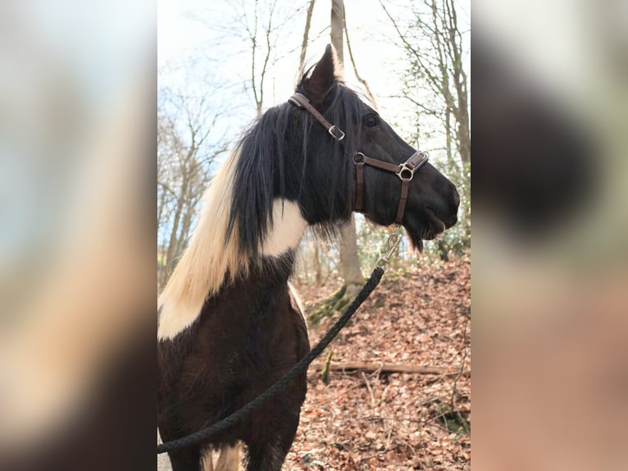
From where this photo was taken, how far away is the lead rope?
Roughly 8.3 feet

